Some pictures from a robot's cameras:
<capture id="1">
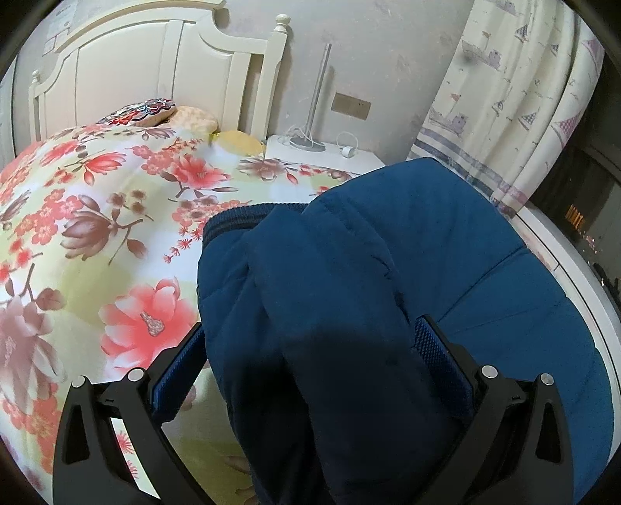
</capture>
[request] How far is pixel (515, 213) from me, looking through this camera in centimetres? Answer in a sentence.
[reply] Its depth is about 51.7cm.
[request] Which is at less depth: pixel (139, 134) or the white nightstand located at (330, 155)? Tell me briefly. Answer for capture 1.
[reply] pixel (139, 134)
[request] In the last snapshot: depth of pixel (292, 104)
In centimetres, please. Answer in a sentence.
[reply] It's roughly 89.6cm from the lens.
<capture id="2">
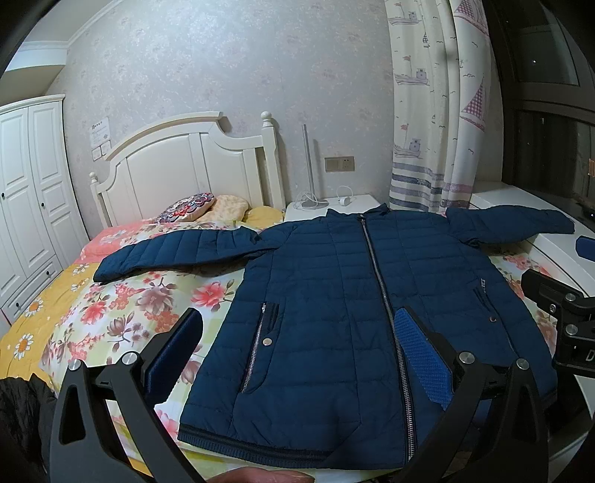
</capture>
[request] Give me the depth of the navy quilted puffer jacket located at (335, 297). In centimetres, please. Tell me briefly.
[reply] Close to 35.7cm.
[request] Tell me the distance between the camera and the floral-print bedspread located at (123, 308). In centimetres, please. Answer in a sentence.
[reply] That's 33.6cm.
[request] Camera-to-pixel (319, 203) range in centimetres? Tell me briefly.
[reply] Depth: 128.2cm.
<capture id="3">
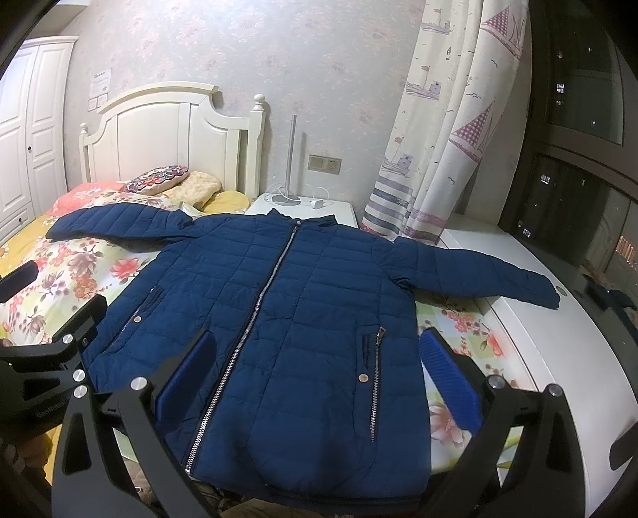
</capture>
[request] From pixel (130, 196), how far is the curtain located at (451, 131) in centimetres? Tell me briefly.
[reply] About 98.0cm, straight-line.
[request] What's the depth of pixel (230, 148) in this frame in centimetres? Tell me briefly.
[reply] 119.3cm, roughly.
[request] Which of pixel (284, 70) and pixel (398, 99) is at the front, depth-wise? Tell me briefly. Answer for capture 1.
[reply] Looks like pixel (284, 70).
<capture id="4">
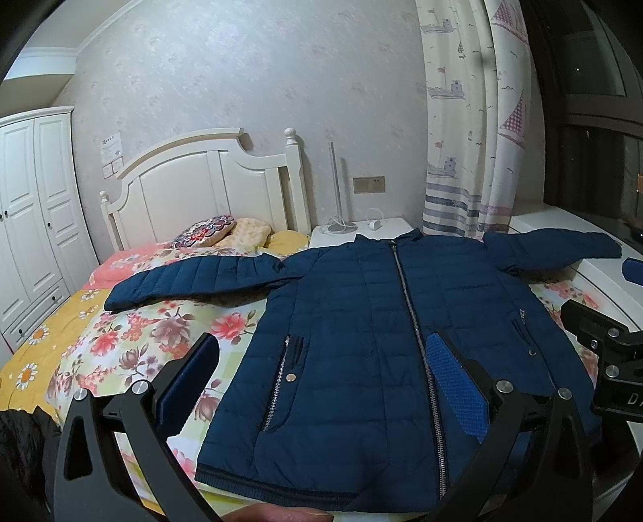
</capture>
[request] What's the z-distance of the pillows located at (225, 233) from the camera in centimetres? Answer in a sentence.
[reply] The depth is 113.6cm.
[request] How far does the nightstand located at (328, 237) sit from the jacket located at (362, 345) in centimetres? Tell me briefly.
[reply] approx 92.0cm
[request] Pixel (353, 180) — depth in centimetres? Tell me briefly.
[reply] 129.7cm.
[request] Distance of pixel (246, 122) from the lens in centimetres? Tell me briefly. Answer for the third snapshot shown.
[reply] 111.0cm or so.
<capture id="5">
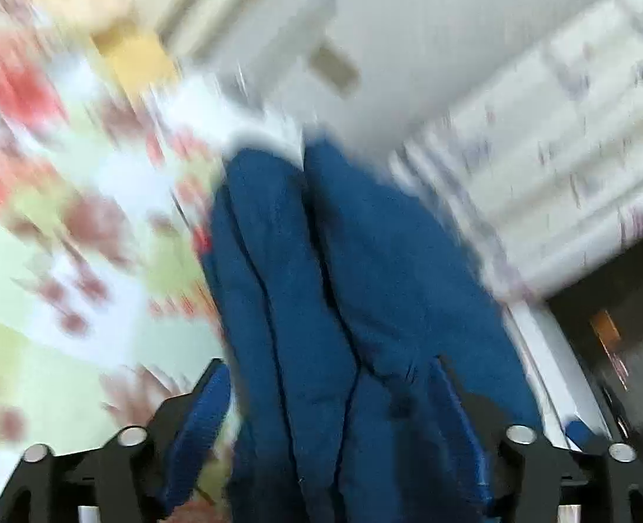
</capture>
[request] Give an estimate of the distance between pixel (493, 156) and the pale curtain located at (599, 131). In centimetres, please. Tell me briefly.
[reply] Just about 29.8cm.
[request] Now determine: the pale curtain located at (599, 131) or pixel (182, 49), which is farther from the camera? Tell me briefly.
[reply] Pixel (182, 49), I'd say.
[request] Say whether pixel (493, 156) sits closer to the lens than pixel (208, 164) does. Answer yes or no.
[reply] No
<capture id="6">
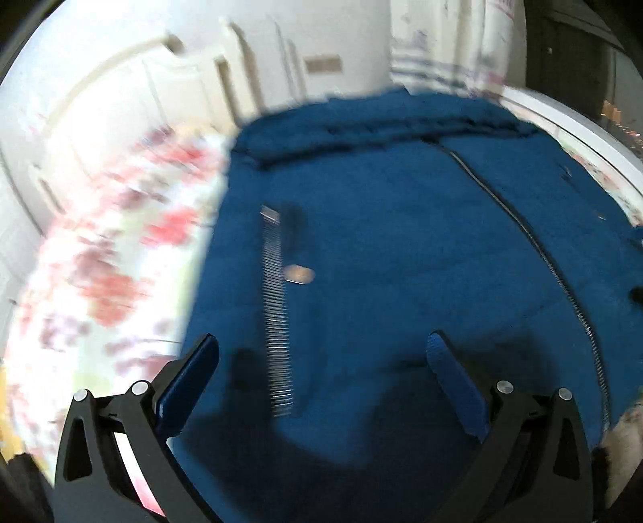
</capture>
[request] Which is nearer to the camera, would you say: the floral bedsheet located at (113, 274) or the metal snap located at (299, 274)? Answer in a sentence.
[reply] The metal snap is closer.
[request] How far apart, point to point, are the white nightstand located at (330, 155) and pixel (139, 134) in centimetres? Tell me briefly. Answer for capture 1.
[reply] Straight line: 76.0cm.
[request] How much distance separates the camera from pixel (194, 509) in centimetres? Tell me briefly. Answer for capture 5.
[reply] Around 11.4cm.
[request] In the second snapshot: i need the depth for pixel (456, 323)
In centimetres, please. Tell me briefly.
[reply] Maybe 25.3cm.
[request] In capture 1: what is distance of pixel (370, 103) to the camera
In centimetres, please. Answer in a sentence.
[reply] The depth is 91.5cm.
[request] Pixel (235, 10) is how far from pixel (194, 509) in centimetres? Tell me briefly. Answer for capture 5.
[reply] About 106.0cm apart.
